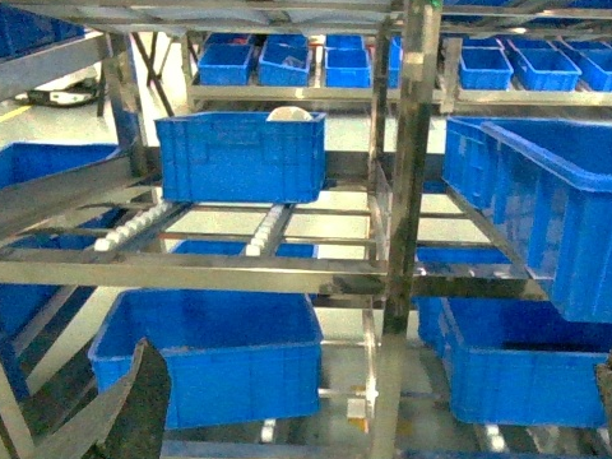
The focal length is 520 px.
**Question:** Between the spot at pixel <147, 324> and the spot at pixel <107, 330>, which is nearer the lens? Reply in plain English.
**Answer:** Between the spot at pixel <147, 324> and the spot at pixel <107, 330>, the nearer to the camera turns out to be the spot at pixel <107, 330>.

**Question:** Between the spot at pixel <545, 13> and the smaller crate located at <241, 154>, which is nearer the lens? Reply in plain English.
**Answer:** Between the spot at pixel <545, 13> and the smaller crate located at <241, 154>, the nearer to the camera turns out to be the spot at pixel <545, 13>.

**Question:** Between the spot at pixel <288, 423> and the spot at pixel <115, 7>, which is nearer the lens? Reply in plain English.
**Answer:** Between the spot at pixel <288, 423> and the spot at pixel <115, 7>, the nearer to the camera turns out to be the spot at pixel <115, 7>.

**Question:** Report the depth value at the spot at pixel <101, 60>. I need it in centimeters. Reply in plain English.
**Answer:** The camera is separated from the spot at pixel <101, 60> by 124.4 cm.

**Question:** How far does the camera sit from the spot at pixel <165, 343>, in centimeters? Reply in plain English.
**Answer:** Looking through the camera, the spot at pixel <165, 343> is about 122.5 cm away.

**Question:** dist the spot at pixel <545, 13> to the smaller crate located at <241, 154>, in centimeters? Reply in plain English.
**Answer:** The segment joining the spot at pixel <545, 13> and the smaller crate located at <241, 154> has a length of 58.2 cm.

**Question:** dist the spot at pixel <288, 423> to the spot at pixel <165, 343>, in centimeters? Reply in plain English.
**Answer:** The distance separating the spot at pixel <288, 423> and the spot at pixel <165, 343> is roughly 38.9 cm.

